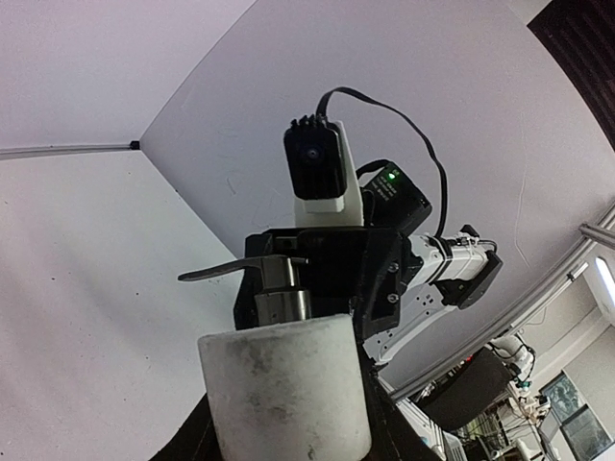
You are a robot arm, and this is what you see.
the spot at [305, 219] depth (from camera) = 23.7 centimetres
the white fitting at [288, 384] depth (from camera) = 5.9 centimetres
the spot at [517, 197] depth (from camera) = 67.6 centimetres
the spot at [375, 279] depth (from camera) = 17.8 centimetres
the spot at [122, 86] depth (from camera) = 61.5 centimetres
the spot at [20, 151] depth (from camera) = 46.2 centimetres
